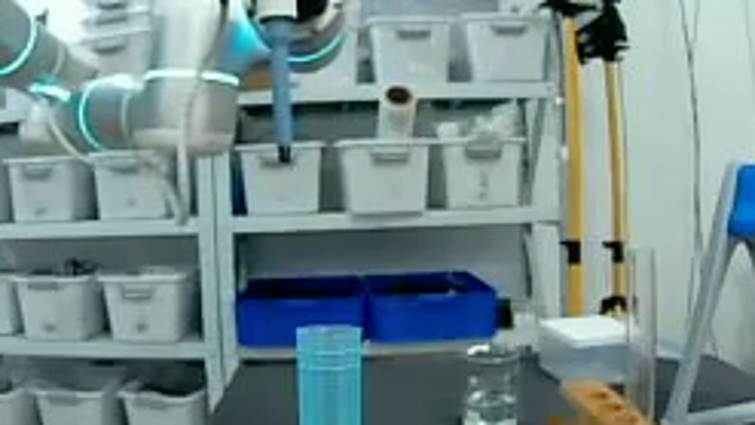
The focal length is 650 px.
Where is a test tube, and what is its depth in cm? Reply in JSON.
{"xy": [325, 350], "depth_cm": 14.2}
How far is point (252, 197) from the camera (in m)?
2.128
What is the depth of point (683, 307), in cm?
261.2
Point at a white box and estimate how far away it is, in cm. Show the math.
Location: (386, 169)
Edge pixels: (343, 175), (426, 175)
Apparent size = 426 - 343 = 83 px
Physical size ≈ 25.9 cm
Distance = focal length * physical size / apparent size = 650 * 25.9 / 83 = 202.8 cm
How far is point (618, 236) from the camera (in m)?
2.159
